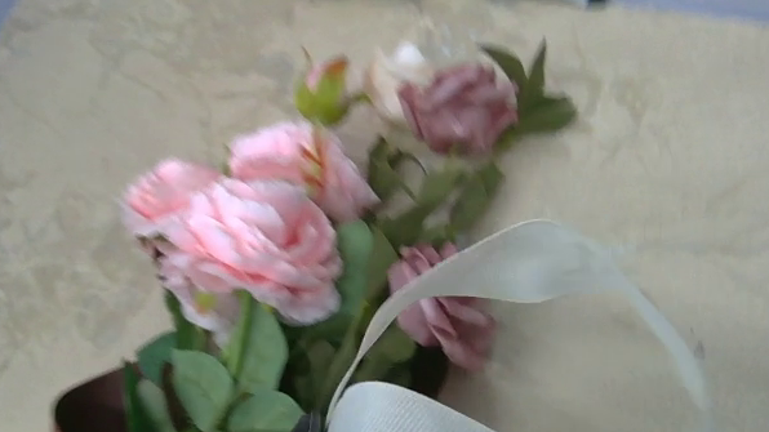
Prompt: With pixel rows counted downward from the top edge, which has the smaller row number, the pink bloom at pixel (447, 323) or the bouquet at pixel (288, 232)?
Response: the bouquet

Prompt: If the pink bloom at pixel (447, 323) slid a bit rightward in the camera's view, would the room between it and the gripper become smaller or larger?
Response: larger

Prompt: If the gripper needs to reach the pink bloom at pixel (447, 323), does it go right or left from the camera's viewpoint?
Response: right

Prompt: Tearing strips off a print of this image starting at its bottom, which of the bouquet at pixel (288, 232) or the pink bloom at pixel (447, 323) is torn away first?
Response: the pink bloom

